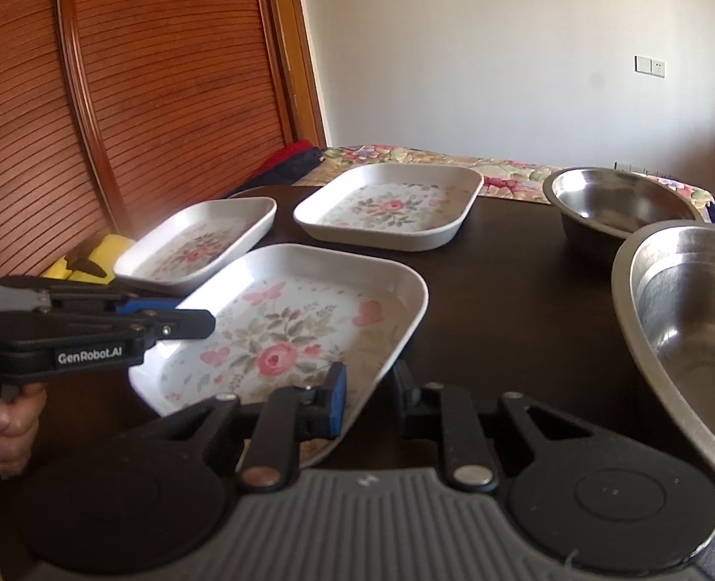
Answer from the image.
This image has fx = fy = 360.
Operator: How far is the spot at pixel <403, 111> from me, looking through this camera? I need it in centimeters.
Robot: Around 188 centimeters.
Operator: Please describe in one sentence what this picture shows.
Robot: Grippers are positioned around a white floral dish at a dark table, which also holds two similar dishes and two shiny metal bowls.
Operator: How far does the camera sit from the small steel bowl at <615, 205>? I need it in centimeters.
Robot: Around 23 centimeters.
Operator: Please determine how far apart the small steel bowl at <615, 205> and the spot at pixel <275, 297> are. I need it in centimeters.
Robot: Around 27 centimeters.
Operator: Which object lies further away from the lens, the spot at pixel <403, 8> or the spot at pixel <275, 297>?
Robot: The spot at pixel <403, 8>.
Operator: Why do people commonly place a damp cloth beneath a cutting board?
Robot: The damp cloth keeps the board from sliding while food is being cut.
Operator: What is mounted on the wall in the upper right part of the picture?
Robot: It is a small white electrical fitting that resembles a switch or socket plate.
